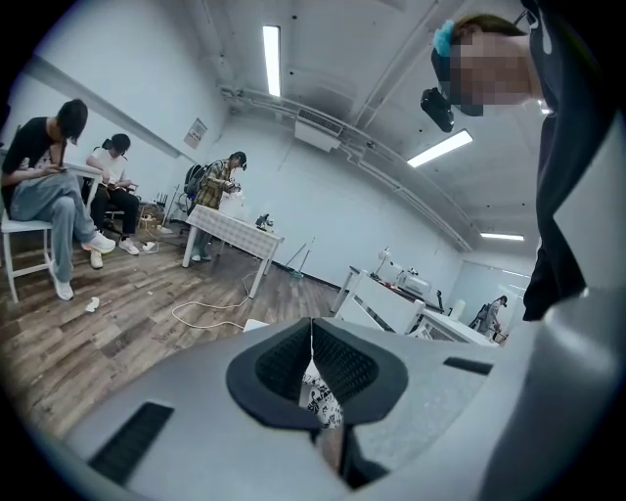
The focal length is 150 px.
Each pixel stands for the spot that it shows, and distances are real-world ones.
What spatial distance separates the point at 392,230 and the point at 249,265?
11.562ft

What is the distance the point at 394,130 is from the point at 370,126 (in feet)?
1.736

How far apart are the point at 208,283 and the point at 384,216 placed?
3.887 meters

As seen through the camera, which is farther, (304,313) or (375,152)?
(375,152)

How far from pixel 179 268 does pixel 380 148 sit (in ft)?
13.789

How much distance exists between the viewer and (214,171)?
158.1 centimetres

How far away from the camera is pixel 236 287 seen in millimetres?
1663

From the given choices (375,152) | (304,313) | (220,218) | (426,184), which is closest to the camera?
(220,218)

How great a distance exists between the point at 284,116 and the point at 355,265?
4099 mm

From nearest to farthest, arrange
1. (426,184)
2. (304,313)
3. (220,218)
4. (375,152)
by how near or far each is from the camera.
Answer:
(220,218), (304,313), (375,152), (426,184)

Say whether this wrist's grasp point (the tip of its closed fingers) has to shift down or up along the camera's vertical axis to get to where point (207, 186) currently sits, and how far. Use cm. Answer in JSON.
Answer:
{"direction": "up", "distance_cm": 83.5}

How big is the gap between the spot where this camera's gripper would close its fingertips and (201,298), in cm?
152.3

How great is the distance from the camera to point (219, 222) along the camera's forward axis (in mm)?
1427

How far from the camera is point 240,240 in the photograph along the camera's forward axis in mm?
1474

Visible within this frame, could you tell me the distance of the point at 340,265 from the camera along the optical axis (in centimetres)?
353.5

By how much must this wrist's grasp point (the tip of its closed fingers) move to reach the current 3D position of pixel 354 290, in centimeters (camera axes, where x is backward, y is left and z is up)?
(-57.7, -20.8, -16.2)

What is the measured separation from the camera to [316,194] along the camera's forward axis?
328.1 cm

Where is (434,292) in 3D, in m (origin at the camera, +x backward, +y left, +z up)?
(-4.007, -4.235, -1.564)

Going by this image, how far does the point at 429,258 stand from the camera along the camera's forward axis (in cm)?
381.8

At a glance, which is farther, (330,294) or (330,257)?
(330,257)

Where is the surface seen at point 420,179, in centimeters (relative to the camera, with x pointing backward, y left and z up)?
(-330.3, -303.2, 184.9)

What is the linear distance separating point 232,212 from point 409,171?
4233 mm

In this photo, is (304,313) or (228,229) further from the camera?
(304,313)

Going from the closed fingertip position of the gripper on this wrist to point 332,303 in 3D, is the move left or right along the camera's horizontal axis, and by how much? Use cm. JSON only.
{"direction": "right", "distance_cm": 37.7}

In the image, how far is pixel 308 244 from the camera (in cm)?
339.4

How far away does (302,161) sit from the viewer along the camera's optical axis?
10.364 feet

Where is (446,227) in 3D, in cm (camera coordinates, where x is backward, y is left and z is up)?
(-334.2, -394.2, 54.5)
